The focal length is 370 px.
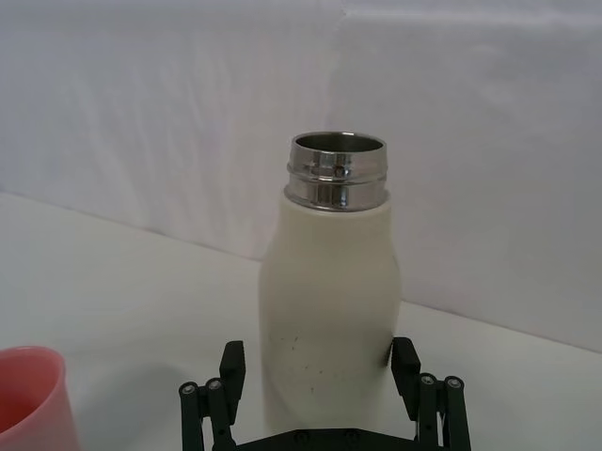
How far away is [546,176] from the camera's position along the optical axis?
0.313 meters

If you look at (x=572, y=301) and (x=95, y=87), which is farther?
(x=95, y=87)

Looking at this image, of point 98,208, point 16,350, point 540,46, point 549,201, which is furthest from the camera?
point 98,208

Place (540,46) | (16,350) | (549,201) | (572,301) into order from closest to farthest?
(16,350), (540,46), (549,201), (572,301)

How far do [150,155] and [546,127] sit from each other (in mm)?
433

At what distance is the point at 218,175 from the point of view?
1.471 ft

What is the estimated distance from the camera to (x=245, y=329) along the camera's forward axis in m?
0.375

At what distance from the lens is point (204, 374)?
1.054 feet

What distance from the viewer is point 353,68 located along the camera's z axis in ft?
1.095

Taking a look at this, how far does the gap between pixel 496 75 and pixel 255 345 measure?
315 millimetres

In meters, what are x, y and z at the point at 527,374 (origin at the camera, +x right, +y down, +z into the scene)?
(0.206, 0.132, 0.338)

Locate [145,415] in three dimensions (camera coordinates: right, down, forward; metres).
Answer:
(-0.122, 0.143, 0.284)

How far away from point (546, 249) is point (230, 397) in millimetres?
322

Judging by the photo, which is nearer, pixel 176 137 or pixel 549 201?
pixel 549 201

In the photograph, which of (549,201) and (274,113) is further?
(274,113)

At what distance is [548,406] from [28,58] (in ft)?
2.273

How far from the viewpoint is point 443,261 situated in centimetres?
38.6

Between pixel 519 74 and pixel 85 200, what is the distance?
0.584 metres

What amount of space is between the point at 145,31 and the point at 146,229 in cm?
26.9

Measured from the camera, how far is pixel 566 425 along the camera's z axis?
292 mm

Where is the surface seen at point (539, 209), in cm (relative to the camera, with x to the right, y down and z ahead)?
(20.9, -2.0, 32.7)

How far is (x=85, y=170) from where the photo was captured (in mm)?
535

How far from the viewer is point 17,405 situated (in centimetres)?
23.8
